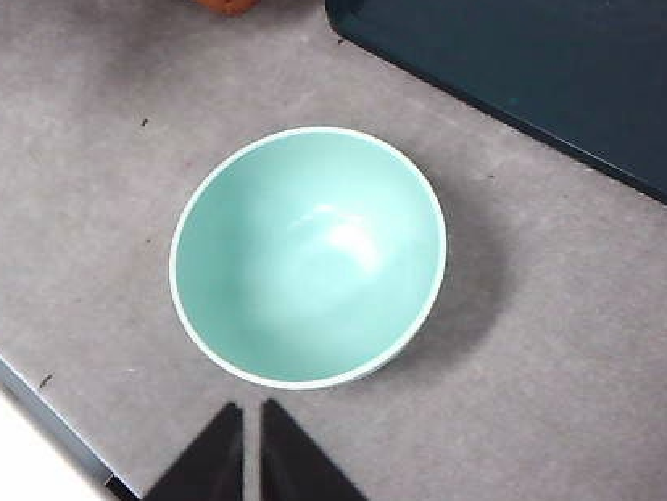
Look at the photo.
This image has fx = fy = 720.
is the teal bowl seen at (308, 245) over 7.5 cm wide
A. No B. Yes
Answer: B
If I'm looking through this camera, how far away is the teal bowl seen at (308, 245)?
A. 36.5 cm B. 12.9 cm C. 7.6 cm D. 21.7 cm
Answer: A
